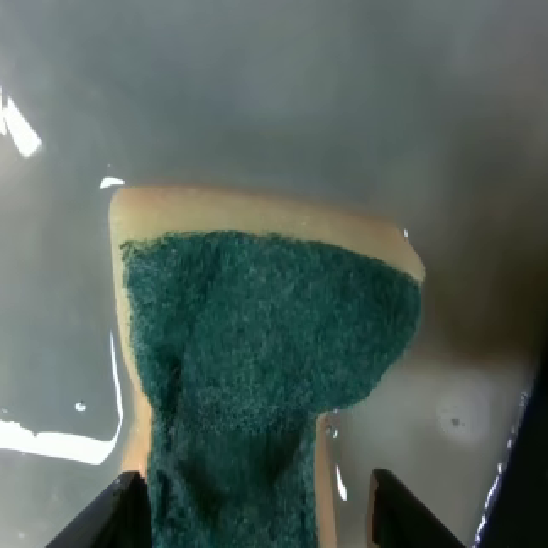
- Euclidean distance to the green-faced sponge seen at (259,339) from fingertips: 3 centimeters
